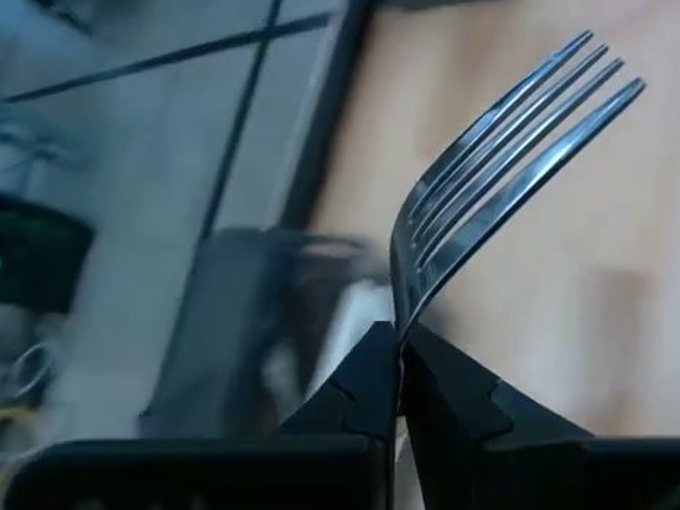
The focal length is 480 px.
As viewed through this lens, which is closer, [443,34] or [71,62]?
[443,34]

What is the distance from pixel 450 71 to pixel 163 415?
287 millimetres

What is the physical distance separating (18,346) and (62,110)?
1.563 metres

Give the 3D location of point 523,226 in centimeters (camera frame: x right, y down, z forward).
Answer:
(10.1, -1.6, 25.8)

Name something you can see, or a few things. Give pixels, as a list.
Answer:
- silver fork (512,132)

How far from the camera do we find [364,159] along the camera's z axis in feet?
1.118

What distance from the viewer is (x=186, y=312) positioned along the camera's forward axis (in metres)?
0.287

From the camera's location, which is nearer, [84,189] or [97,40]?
[84,189]

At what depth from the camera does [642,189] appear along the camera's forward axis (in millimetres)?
227

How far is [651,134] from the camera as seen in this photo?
9.12 inches

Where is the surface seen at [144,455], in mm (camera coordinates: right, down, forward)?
(-14, 15, 35)

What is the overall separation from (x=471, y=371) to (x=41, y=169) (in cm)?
343.5

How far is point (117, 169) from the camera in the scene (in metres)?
2.427

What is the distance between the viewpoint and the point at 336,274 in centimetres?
31.9

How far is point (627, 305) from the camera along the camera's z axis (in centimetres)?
21.8

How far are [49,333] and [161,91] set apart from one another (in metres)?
1.324

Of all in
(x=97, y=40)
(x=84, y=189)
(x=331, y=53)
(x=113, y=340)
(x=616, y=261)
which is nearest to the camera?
(x=616, y=261)

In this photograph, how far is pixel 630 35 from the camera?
9.88 inches
